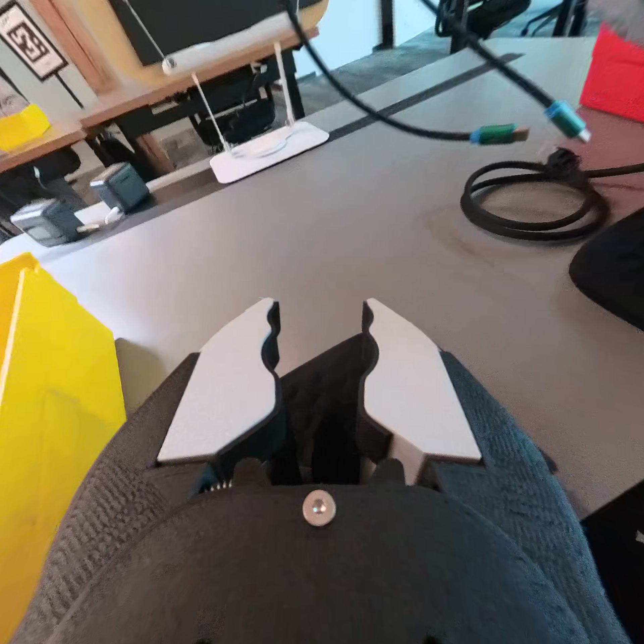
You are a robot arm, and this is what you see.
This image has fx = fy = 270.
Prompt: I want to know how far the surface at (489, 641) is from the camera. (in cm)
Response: Approximately 3.6 centimetres.

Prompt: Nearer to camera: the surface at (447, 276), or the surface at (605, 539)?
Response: The surface at (605, 539).

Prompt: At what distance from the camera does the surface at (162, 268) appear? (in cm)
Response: Approximately 36.3 centimetres.

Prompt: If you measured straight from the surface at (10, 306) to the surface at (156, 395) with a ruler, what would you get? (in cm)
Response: Approximately 28.0 centimetres.

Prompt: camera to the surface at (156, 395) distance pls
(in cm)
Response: Approximately 7.6 centimetres.

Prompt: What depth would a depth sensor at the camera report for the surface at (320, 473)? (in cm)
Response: Approximately 15.7 centimetres.

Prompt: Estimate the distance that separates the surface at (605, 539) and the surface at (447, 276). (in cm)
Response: Approximately 18.8 centimetres.

